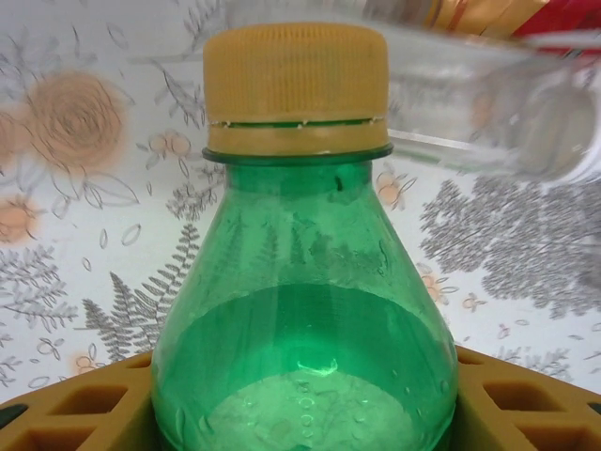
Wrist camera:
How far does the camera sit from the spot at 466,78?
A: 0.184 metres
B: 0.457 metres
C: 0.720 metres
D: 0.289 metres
A

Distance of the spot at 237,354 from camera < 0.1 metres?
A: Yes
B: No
A

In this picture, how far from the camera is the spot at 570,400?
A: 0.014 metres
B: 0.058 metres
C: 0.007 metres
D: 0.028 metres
B

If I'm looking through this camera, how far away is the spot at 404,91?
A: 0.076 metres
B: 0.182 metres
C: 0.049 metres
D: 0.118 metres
B

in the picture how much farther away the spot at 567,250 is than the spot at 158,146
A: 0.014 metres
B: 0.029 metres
B

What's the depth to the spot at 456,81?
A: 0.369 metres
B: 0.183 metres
B

